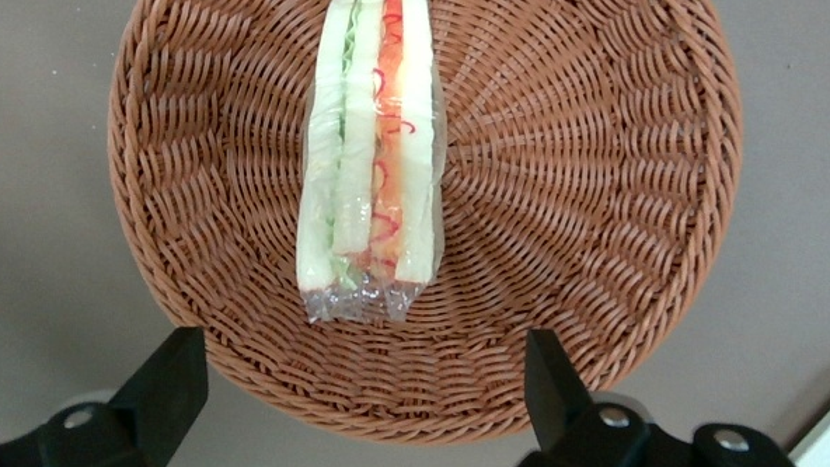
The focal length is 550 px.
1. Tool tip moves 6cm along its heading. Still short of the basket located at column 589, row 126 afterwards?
Yes.
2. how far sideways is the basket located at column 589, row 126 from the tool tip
Right by 10.6cm.
